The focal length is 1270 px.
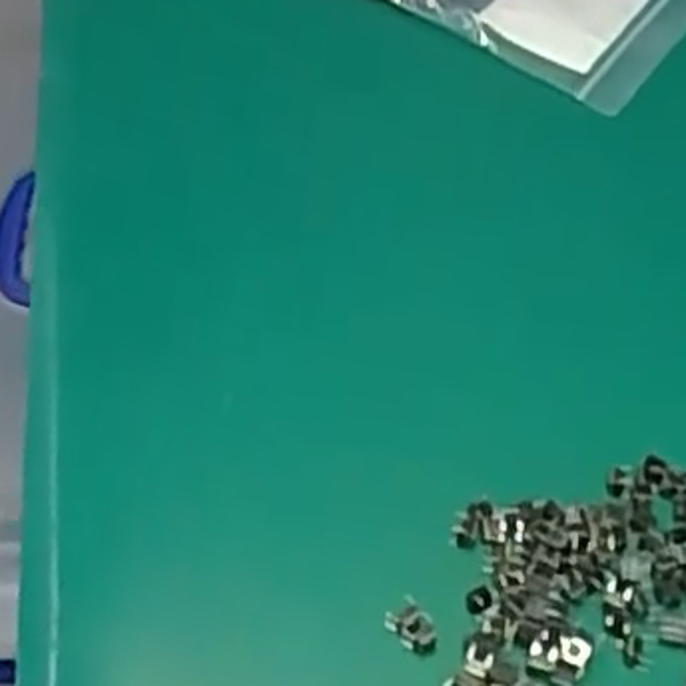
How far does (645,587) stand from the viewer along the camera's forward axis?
1.072 feet

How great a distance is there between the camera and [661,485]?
1.149 ft

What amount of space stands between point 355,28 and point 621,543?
0.924 feet

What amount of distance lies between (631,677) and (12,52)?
816 millimetres

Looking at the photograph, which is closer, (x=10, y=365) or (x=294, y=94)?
(x=294, y=94)

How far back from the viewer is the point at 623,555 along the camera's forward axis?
33.1 centimetres

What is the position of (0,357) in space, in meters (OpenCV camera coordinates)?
(-0.229, 0.010, 0.866)

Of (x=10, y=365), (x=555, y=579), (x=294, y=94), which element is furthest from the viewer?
(x=10, y=365)

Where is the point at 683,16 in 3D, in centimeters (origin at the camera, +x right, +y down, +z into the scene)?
(13.9, -13.3, 51.1)

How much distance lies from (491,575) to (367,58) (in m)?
0.285

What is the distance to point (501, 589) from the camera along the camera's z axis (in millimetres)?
323

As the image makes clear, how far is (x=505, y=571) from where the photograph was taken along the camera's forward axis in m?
0.327

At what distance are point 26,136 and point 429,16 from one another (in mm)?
557

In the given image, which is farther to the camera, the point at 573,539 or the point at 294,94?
the point at 294,94

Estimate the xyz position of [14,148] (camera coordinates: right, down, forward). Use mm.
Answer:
(-246, -147, 972)

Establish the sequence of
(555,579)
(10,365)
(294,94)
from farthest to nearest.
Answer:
(10,365) > (294,94) > (555,579)

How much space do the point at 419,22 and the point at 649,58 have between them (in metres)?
0.092

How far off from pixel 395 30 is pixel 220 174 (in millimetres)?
155

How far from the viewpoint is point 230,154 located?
631 mm

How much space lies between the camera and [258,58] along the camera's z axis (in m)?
0.593

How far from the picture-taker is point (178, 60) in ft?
2.065

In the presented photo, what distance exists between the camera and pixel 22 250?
0.900 metres
